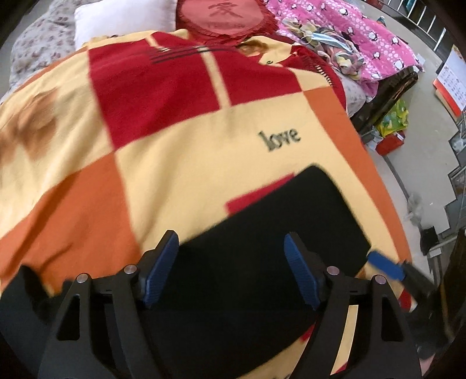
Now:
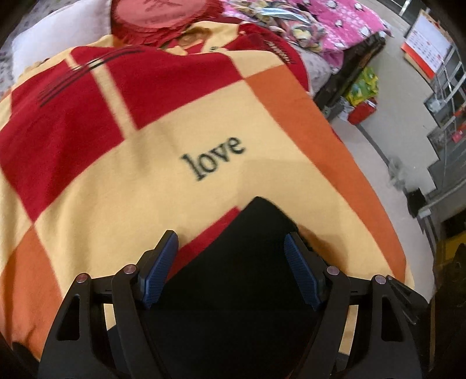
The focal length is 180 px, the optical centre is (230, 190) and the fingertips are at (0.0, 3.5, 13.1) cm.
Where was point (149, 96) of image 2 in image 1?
[241, 85]
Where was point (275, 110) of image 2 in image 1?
[322, 118]
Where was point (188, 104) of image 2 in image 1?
[267, 99]
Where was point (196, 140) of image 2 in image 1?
[269, 124]
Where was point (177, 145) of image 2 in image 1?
[256, 123]
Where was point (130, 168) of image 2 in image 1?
[221, 130]
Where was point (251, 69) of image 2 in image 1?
[308, 85]
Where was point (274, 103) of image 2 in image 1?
[321, 113]
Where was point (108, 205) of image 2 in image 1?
[199, 151]
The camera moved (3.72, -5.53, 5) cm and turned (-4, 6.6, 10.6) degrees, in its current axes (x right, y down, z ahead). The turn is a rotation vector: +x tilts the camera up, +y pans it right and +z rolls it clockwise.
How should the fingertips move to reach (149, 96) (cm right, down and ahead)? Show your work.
Match in image 1: (241, 85)
Lens distortion: too large to triangulate
Depth by eye ≈ 12.9 cm
Right of the camera ≈ -7.1 cm
Down from the camera ≈ -8.2 cm
Offset = (right, down, depth) - fingertips = (-7.1, -8.2, 12.9) - (0.0, 3.5, 13.1) = (-7.1, -11.7, -0.2) cm
Would closing now pinch that exact spot? no
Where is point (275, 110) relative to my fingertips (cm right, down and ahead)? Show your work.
Match in image 1: (322, 118)
Lens distortion: too large to triangulate
Depth by eye ≈ 18.0 cm
Right of the camera ≈ 4.9 cm
Down from the camera ≈ -8.9 cm
Offset = (right, down, depth) - fingertips = (4.9, -8.9, 18.0) - (0.0, 3.5, 13.1) = (4.9, -12.4, 4.9) cm
Would closing now pinch that exact spot? no
